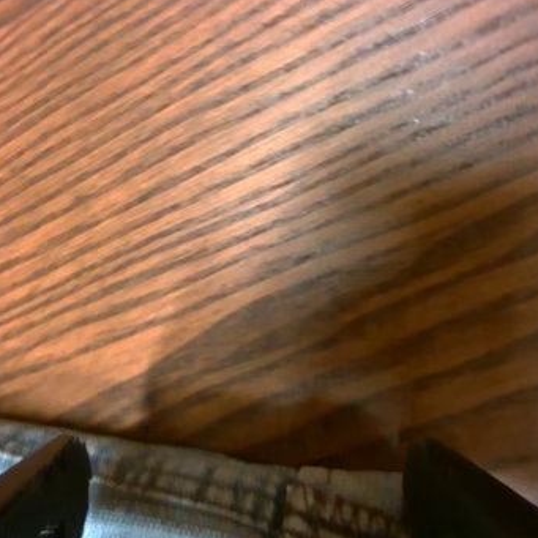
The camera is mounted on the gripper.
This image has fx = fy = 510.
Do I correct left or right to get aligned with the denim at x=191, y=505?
Left
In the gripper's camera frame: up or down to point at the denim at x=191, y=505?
Down
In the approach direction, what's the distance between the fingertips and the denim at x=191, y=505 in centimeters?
0.8 cm
